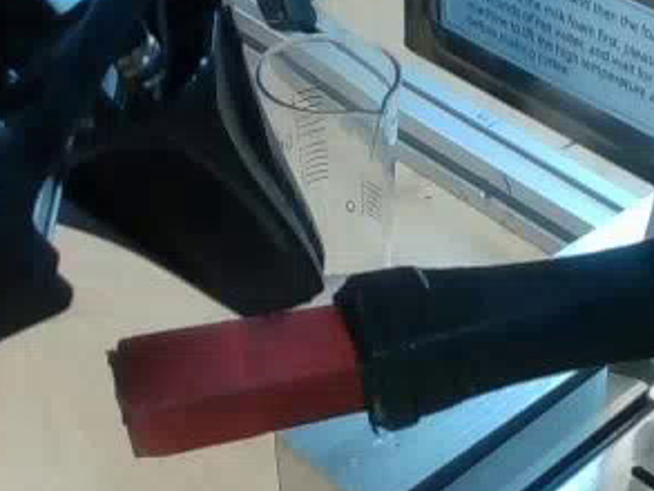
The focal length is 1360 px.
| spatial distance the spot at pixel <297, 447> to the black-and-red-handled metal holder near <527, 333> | 7.2 inches. |
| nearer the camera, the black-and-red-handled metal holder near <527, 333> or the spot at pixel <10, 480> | The black-and-red-handled metal holder near <527, 333>. |
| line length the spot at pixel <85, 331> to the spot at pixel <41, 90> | 13.6 inches. |
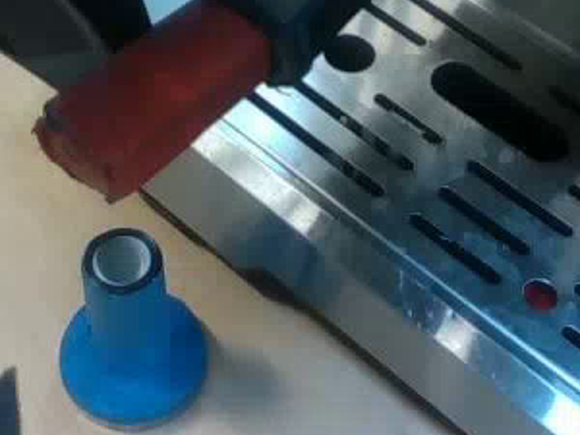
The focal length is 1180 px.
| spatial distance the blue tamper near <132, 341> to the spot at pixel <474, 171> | 5.1 inches. |
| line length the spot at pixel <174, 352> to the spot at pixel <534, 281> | 4.8 inches. |
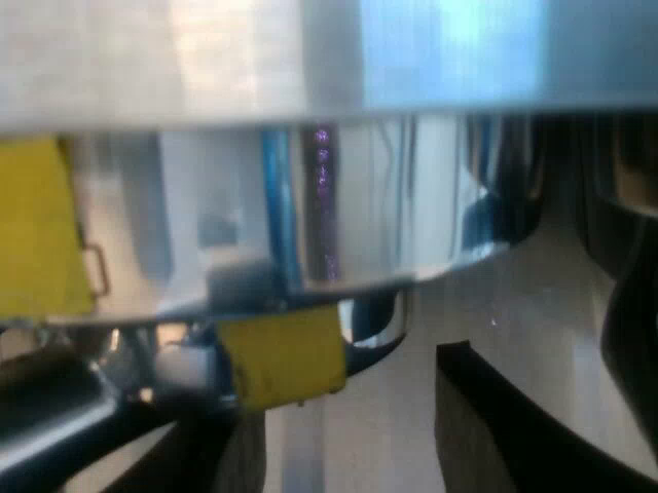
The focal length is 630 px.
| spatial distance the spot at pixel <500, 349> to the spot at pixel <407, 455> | 1.5 inches. |
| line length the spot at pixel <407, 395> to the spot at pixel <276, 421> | 1.5 inches. |
